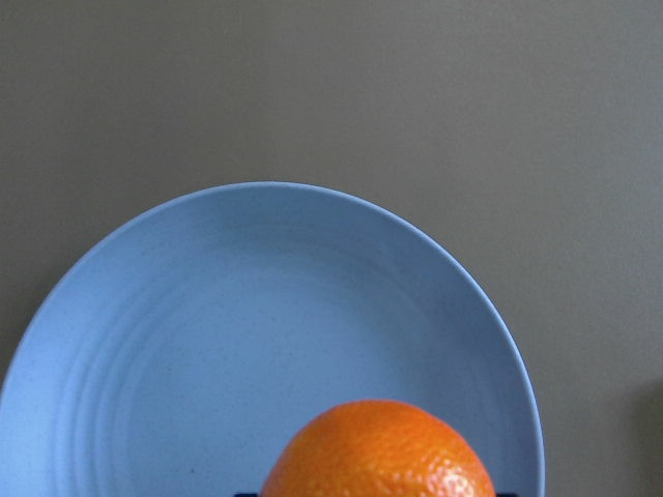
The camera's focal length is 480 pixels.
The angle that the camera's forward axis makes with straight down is 10°.
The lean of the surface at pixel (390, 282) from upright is 65°.
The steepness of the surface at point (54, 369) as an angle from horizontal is 40°.
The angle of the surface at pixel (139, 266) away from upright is 51°.
